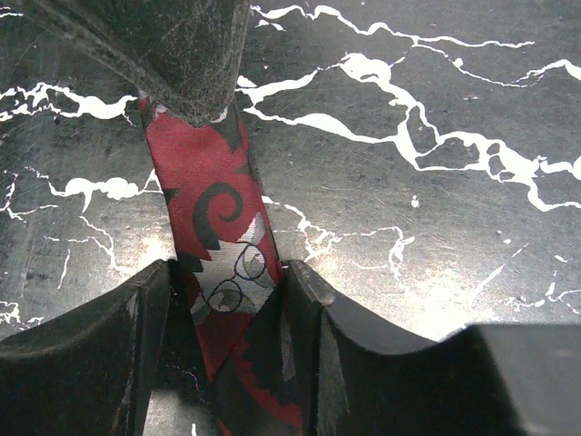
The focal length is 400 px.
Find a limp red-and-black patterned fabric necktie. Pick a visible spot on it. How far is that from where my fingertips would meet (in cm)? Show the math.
Where the fingertips would meet: at (225, 268), depth ~ 14.9 cm
Limp red-and-black patterned fabric necktie: at (231, 268), depth ~ 13.8 cm
Forward = object depth - fingertip depth = 13.8 - 14.9 = -1.1 cm
Right of the fingertips ~ 0.2 cm
Down from the fingertips ~ -0.1 cm
Straight-line distance = sqrt(forward**2 + right**2 + down**2) = sqrt((-1.1)**2 + 0.2**2 + (-0.1)**2) = 1.1 cm
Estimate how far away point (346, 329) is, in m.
0.083
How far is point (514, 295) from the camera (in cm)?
15.3
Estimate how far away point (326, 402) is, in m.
0.102
